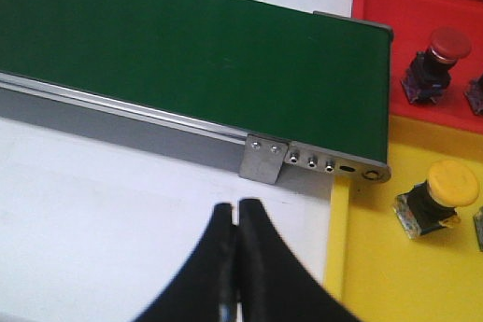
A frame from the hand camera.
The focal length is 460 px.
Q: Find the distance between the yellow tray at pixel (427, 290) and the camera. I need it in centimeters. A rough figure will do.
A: Somewhere near 36 centimeters.
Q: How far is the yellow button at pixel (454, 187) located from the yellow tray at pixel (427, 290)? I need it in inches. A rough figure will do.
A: Looks like 4 inches.
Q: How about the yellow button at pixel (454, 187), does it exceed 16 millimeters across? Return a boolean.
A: True
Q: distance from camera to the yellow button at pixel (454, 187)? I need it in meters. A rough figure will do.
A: 0.34 meters.
